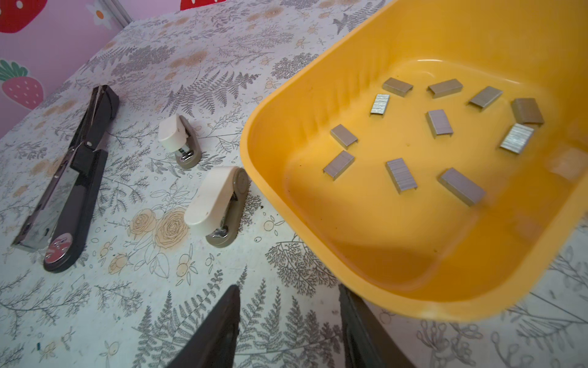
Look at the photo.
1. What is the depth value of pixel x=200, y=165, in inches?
That's 9.3 inches.
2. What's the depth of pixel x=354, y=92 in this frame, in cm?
Looks like 20.8 centimeters.
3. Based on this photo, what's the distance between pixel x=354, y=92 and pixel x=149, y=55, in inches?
Roughly 18.4 inches in a straight line.
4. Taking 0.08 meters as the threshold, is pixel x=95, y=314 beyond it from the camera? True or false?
True.
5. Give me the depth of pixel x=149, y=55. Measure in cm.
Approximately 44.4 centimeters.
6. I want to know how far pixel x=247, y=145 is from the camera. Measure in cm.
Estimated at 13.8 centimeters.
